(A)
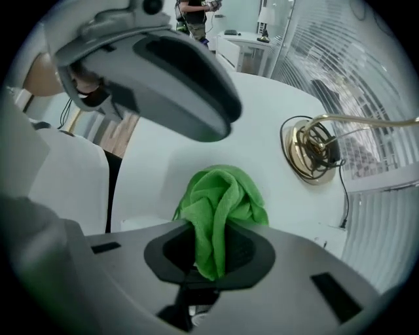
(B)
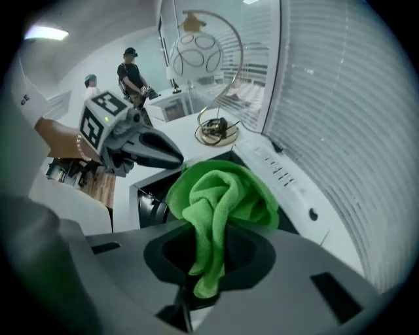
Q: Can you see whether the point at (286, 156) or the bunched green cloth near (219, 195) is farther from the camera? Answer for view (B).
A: The point at (286, 156).
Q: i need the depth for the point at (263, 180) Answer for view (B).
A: 15.9 centimetres.
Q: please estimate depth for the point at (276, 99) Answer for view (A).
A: 21.4 centimetres.
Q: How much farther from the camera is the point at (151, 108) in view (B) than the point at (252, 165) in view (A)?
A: 50.1 centimetres.
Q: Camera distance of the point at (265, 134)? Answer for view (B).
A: 36.7 centimetres.
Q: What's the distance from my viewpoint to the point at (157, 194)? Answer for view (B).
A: 18.1 centimetres.
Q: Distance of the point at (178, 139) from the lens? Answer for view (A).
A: 20.0 centimetres.
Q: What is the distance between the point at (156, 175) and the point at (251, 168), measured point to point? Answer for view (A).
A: 18.6 centimetres.
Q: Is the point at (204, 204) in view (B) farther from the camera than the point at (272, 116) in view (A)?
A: Nope.
